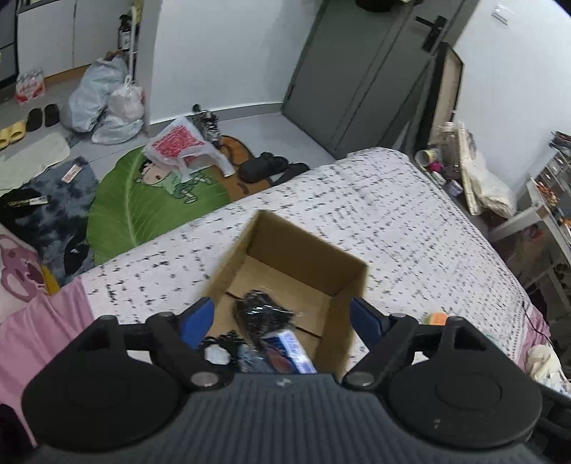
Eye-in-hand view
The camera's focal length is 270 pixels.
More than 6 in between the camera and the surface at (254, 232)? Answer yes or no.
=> yes
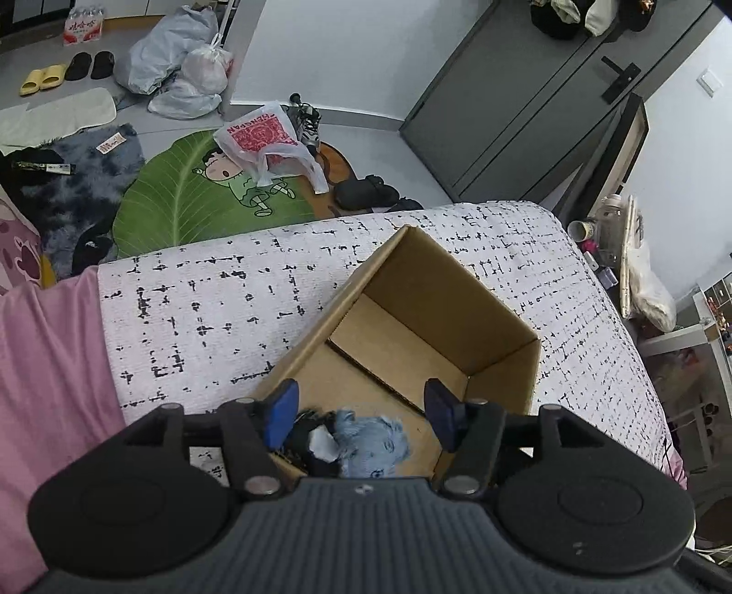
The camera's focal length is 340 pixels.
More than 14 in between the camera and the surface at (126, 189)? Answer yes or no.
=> yes
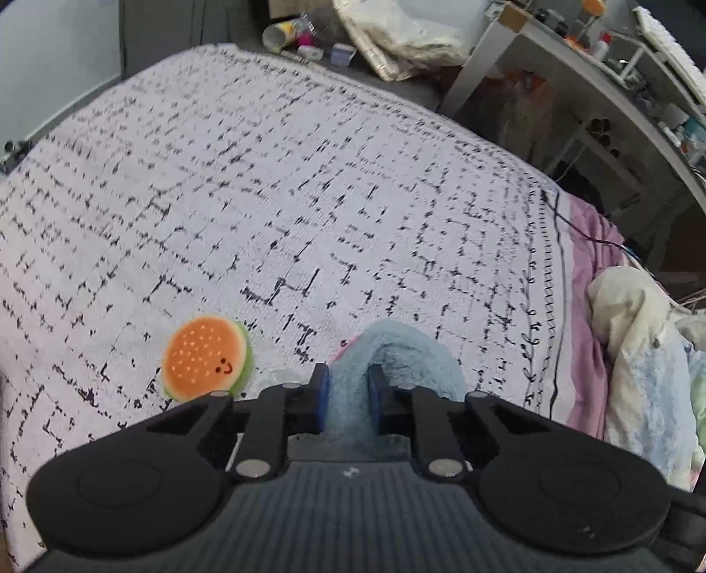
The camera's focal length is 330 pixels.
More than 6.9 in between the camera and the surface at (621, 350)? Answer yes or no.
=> yes
